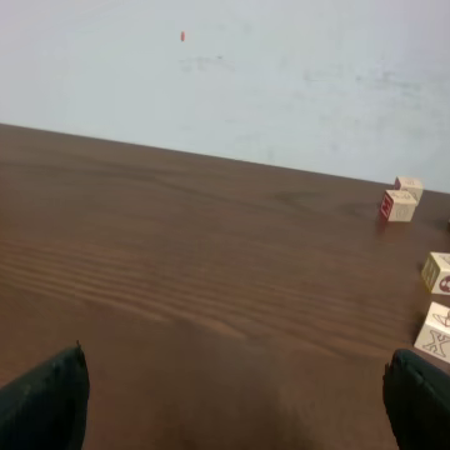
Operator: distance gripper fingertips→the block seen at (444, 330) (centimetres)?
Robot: Measured at the fingertips, my distance to the block seen at (444, 330) is 26.7 cm.
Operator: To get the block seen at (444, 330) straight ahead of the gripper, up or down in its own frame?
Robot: For pointing at the block seen at (444, 330), the required vertical shift in the gripper frame is down.
